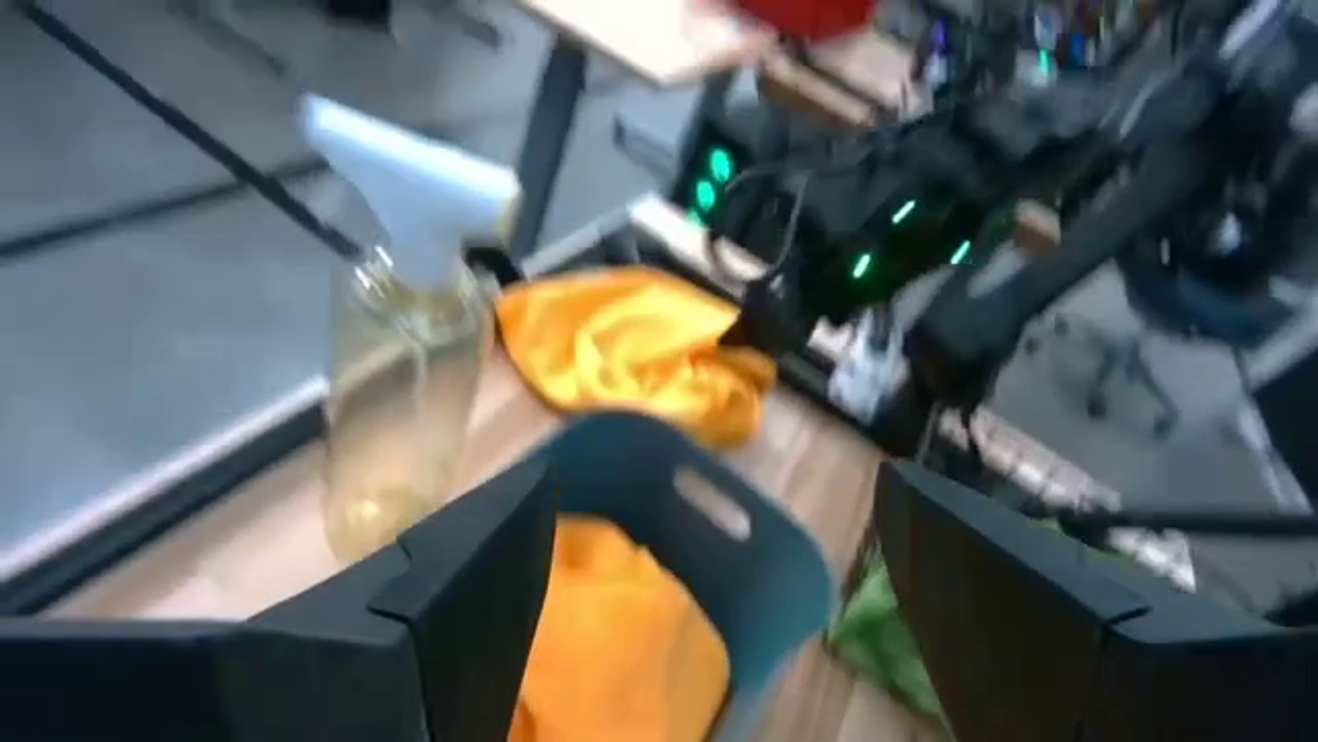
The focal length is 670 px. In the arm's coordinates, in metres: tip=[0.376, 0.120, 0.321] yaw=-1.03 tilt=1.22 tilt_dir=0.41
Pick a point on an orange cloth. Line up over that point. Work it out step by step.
Orange cloth: at (625, 683)
Spot straight below the gripper: below the picture
Error right in the picture: about 0.059 m
Error up in the picture: about 0.088 m
Picture right, in the arm's axes = (cos(yaw), sin(yaw)) = (cos(-1.03), sin(-1.03)) = (0.515, -0.857)
Picture up, in the arm's axes = (-sin(yaw), cos(yaw)) = (0.857, 0.515)
Move = error right * picture right + error up * picture up = 0.059 * (0.515, -0.857) + 0.088 * (0.857, 0.515) = (0.106, -0.005) m
Target = tip + move = (0.376, 0.120) + (0.106, -0.005) = (0.482, 0.115) m
Length of the move = sqrt(0.106^2 + (-0.005)^2) = 0.106 m
Lined up before the move (within 0.02 m)? 0.106 >= 0.02, so no
